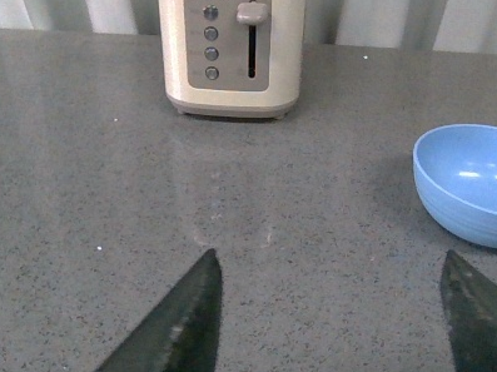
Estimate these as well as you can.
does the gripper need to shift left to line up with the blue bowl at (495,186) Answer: Nope.
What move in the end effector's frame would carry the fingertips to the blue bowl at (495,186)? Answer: 7.3 inches right, 6.7 inches down and 11.6 inches forward.
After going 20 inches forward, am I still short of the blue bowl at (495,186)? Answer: Nope.
